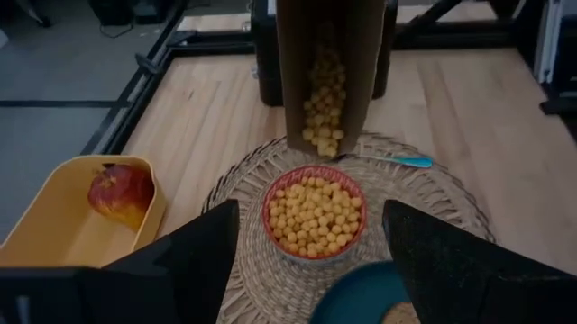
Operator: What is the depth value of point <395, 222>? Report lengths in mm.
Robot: around 97 millimetres
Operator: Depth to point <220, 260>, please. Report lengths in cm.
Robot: around 8.4 centimetres
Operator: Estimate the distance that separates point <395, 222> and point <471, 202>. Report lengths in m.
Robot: around 0.354 metres
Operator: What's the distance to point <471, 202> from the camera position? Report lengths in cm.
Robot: around 38.4 centimetres
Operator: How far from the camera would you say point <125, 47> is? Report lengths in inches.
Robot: around 95.9 inches
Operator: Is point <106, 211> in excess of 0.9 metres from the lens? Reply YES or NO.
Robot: NO
